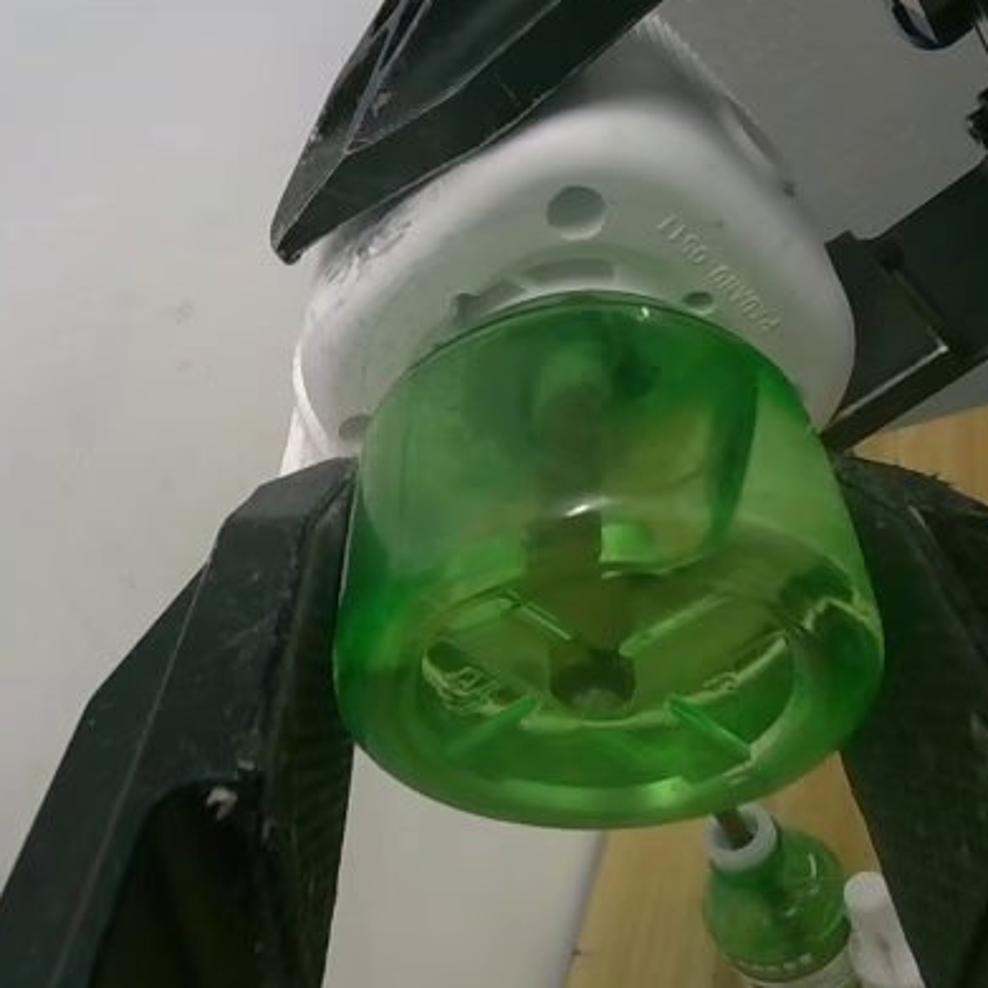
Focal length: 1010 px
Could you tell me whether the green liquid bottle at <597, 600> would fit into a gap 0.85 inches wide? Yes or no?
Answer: No.
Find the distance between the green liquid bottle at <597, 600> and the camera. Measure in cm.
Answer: 7.2 centimetres.
